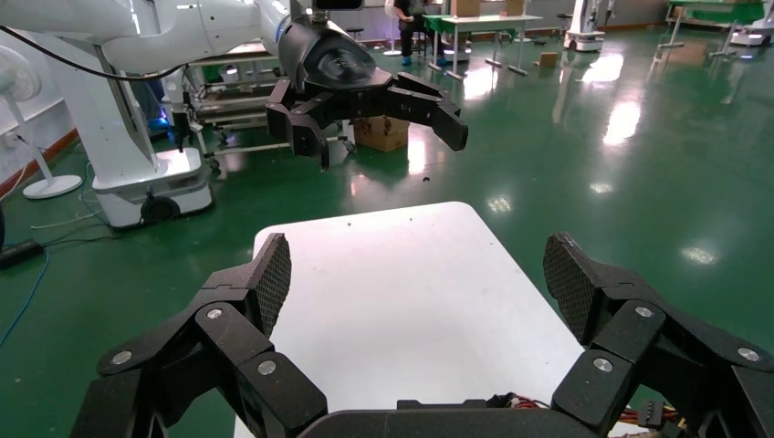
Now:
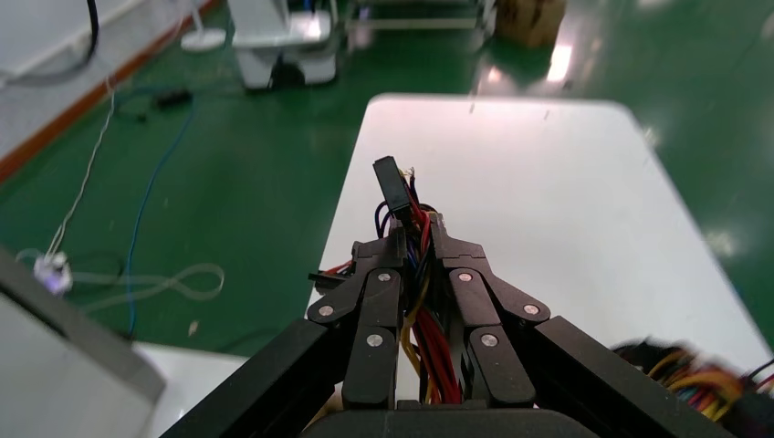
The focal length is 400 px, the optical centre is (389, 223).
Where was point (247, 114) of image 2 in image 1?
[118, 256]
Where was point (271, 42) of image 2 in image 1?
[138, 180]
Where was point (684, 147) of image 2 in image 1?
[526, 214]
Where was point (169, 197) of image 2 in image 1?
[22, 372]
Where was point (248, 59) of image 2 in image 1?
[112, 201]
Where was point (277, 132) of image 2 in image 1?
[156, 269]
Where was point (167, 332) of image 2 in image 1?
out of view
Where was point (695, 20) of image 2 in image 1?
[505, 115]
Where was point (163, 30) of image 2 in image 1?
[3, 183]
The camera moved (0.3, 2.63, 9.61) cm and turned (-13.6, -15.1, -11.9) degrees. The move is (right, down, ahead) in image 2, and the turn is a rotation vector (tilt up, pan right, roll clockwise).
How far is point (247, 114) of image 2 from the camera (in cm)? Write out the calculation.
Match in image 1: (118, 256)
Lens distortion: small
With the camera's turn undone = (118, 256) rotated by (13.6, 15.1, 11.9) degrees = (255, 122)
Parallax in x = 255 - 247 = 8 px, too small to triangulate
Depth by eye ≈ 255.4 cm
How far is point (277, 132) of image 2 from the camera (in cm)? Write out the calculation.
Match in image 1: (156, 269)
Lens distortion: small
With the camera's turn undone = (156, 269) rotated by (13.6, 15.1, 11.9) degrees = (284, 140)
Parallax in y = 140 - 132 = 8 px, too small to triangulate
Depth by eye ≈ 237.0 cm
